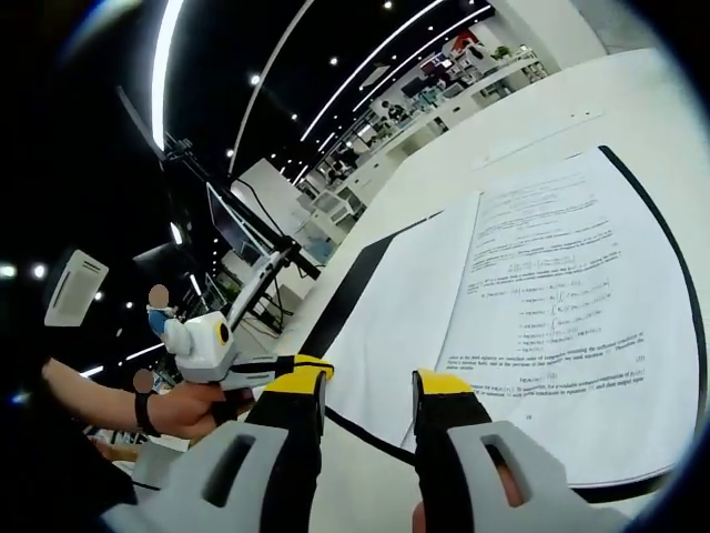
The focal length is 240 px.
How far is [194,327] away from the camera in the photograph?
20.1cm

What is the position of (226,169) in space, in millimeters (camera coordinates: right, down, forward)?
(-2654, -1993, 3688)

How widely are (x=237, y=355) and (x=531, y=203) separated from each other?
0.387 metres

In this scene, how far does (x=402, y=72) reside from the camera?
4.230 meters

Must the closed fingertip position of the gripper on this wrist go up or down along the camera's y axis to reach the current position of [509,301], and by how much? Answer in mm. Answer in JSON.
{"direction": "up", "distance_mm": 41}

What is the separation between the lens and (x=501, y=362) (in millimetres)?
118

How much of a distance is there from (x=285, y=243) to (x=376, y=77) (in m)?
6.067

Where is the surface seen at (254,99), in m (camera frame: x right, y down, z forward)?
(-1.505, -2.382, 2.332)

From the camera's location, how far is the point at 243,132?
2.990 metres

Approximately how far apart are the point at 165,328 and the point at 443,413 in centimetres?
25.4

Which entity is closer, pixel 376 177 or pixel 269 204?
pixel 376 177

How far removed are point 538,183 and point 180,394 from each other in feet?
1.533

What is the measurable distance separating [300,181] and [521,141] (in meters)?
5.481

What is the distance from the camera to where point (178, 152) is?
0.490 meters

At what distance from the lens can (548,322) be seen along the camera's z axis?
0.355 feet

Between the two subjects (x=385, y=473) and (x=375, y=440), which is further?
(x=375, y=440)

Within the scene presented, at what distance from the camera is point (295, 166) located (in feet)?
16.337

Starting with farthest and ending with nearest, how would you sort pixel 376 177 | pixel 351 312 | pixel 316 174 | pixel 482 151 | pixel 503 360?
pixel 316 174
pixel 376 177
pixel 482 151
pixel 351 312
pixel 503 360

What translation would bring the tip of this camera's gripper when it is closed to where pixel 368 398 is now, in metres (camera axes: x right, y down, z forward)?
(0.000, 0.048, 0.059)

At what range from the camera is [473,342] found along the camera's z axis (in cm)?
14.7

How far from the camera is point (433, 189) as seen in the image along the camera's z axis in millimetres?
457

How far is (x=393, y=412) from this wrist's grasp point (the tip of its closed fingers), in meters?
0.054

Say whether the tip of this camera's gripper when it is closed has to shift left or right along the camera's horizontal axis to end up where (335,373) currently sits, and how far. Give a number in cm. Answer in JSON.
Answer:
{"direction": "left", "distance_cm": 3.7}

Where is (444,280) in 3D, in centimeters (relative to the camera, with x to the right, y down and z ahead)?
(8.0, 0.8, 22.3)

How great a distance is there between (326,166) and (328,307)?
5.359 meters

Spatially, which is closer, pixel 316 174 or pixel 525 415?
pixel 525 415

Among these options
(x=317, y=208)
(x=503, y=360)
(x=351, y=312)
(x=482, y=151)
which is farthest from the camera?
(x=317, y=208)
